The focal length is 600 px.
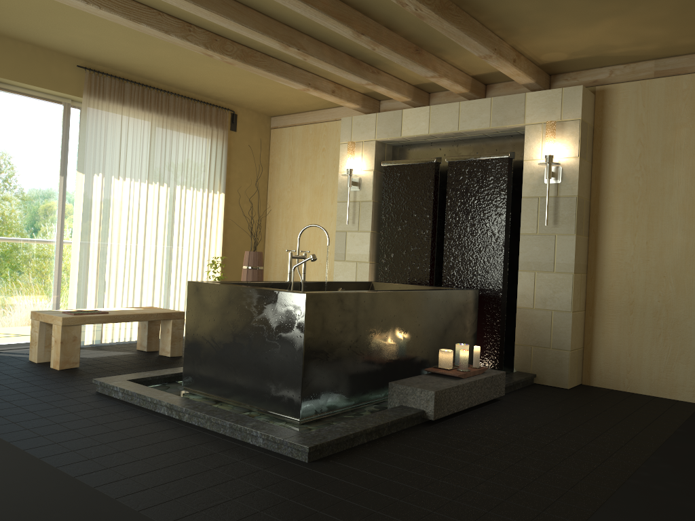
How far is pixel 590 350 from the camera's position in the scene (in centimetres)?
499

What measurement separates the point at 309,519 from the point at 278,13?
11.1 feet

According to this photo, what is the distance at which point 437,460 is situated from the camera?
2.90 metres

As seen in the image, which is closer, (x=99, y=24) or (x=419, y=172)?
(x=99, y=24)

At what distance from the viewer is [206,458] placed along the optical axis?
2767 mm

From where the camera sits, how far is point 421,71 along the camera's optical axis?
4921mm

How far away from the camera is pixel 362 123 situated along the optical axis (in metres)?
6.17

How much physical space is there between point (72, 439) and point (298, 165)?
4690 millimetres

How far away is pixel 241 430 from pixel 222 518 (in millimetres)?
888

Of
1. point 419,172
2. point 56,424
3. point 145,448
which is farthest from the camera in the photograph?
point 419,172

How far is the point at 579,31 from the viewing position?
4308 mm

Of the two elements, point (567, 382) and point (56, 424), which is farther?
point (567, 382)

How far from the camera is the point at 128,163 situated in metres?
5.93

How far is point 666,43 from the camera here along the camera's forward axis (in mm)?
4440

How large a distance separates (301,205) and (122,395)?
374 cm

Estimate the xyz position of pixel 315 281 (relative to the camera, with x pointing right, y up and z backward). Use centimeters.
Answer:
(-26, -25, -487)

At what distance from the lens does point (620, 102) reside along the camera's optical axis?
194 inches

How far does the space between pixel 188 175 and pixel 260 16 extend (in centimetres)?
262

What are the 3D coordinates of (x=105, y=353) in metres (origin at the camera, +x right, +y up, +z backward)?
(-2.16, -0.91, -5.36)

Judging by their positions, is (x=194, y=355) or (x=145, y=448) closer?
(x=145, y=448)

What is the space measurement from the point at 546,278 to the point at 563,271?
0.15m

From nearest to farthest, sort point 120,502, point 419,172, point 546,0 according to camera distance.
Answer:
point 120,502 < point 546,0 < point 419,172

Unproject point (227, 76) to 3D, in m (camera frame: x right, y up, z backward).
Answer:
(-1.16, 1.70, -5.84)
